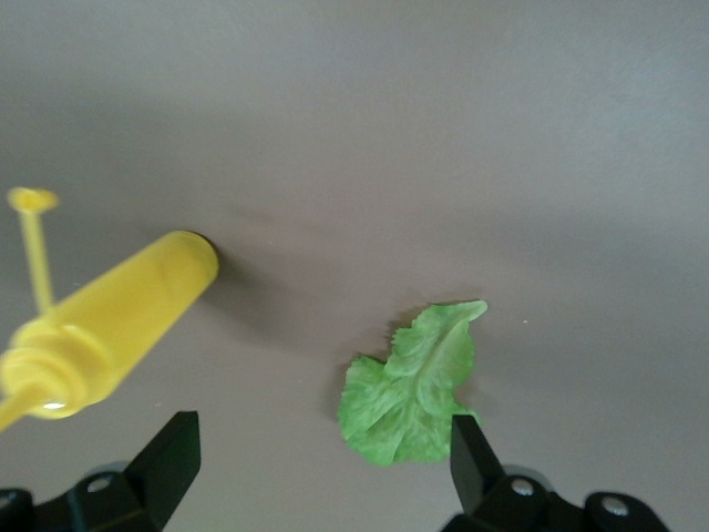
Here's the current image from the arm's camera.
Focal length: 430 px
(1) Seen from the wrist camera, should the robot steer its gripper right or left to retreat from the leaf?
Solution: Left.
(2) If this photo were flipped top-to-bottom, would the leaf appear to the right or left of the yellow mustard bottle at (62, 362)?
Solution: Right.
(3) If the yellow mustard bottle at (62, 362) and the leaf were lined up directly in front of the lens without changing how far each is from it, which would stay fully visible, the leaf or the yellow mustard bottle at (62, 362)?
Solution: The yellow mustard bottle.
